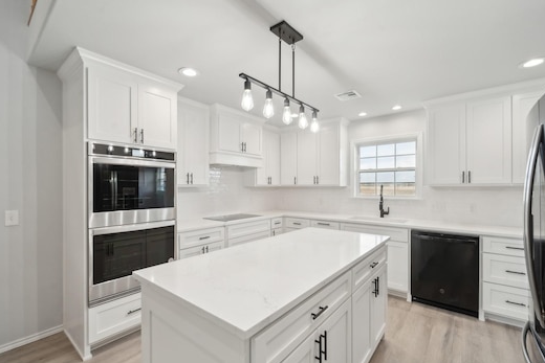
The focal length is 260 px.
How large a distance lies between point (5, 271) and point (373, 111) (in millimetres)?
4480

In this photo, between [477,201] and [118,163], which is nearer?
[118,163]

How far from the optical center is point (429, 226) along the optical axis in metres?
2.96

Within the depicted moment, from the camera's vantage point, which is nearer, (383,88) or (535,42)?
(535,42)

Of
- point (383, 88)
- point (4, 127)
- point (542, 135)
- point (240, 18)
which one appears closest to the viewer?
point (542, 135)

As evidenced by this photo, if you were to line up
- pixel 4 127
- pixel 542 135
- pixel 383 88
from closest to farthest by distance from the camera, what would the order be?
1. pixel 542 135
2. pixel 4 127
3. pixel 383 88

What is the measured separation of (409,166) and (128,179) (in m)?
3.63

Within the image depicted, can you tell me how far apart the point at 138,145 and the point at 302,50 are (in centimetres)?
166

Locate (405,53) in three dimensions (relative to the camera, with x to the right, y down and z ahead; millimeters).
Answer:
(1101, -1051, 2202)

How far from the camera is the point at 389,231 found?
3.28 meters

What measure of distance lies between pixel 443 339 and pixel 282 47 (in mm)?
2928

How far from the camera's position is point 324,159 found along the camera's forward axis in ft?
14.1

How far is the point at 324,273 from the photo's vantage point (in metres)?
1.28

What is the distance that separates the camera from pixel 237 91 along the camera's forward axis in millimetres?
3078

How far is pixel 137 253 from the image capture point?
7.59 ft

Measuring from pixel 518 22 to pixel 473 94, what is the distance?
4.59 feet

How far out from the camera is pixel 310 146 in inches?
175

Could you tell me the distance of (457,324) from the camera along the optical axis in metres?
2.52

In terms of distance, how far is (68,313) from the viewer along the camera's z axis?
2293mm

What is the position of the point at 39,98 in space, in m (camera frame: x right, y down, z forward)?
(-2.12, -0.74, 2.38)

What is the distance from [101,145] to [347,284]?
7.13 feet

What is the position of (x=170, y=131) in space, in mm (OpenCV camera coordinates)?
(-1040, -499, 2641)

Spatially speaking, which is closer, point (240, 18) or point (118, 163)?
point (240, 18)
